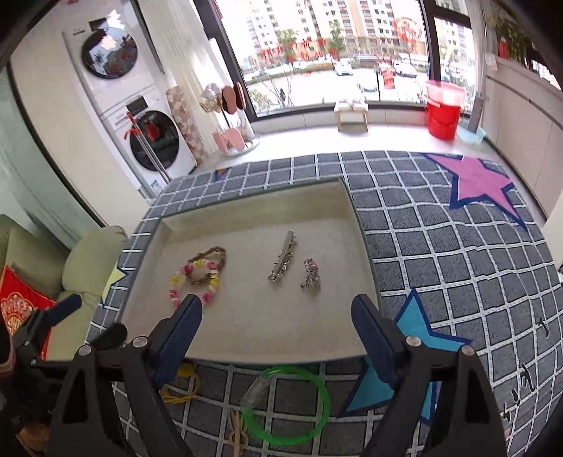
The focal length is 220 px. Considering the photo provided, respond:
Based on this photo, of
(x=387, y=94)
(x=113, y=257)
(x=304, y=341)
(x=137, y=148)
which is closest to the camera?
(x=304, y=341)

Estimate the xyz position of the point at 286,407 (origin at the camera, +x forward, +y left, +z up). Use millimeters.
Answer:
(145, -9, -144)

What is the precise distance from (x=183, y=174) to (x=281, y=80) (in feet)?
3.90

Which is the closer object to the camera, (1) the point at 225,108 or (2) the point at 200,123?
(1) the point at 225,108

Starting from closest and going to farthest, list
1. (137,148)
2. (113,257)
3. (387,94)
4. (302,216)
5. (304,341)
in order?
(304,341)
(302,216)
(113,257)
(137,148)
(387,94)

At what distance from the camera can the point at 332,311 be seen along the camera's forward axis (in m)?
0.19

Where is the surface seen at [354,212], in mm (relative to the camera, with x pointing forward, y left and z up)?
(222, -85, 30)

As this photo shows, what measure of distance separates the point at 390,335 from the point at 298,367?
119 mm

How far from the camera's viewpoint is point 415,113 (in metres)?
1.32

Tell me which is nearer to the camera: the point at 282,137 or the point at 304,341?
the point at 304,341

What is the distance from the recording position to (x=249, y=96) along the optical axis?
5.478 feet

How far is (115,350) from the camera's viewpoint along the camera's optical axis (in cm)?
6.0

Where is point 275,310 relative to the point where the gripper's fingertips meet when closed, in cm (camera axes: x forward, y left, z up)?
(7.7, 0.1, -3.3)

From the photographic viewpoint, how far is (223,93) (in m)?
1.30

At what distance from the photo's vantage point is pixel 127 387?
4.4cm

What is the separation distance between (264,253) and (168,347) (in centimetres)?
19.0

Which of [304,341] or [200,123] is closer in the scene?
[304,341]

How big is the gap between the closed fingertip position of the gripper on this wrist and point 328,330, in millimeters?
83

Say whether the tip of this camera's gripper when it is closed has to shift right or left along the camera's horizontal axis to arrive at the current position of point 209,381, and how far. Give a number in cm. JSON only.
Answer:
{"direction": "left", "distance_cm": 6.7}

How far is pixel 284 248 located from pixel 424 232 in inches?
6.76

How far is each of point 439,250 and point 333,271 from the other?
5.13 inches

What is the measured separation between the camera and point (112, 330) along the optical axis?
0.12 metres

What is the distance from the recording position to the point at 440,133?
3.832 ft

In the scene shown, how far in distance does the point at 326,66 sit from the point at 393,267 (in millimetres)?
1884

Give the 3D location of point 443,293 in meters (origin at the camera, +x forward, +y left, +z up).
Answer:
(0.165, -0.169, -0.053)

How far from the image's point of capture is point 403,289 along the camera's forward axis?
0.18 m

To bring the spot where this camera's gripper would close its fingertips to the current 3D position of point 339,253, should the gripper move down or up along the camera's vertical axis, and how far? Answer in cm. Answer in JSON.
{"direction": "up", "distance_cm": 2.1}
